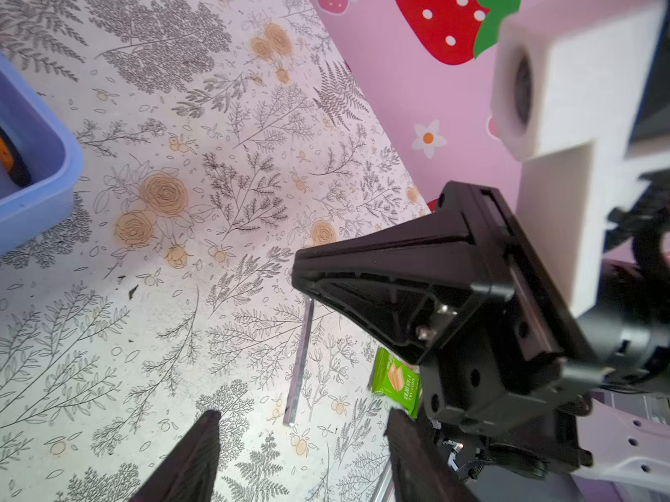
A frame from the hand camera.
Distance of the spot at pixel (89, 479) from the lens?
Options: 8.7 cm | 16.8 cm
16.8 cm
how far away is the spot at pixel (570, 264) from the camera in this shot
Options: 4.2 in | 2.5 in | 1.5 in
4.2 in
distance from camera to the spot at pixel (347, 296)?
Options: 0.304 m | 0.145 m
0.145 m
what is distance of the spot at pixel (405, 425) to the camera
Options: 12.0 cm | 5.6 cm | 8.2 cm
8.2 cm
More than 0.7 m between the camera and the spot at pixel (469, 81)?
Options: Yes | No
No
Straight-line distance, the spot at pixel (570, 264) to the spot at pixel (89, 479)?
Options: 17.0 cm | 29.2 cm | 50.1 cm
29.2 cm
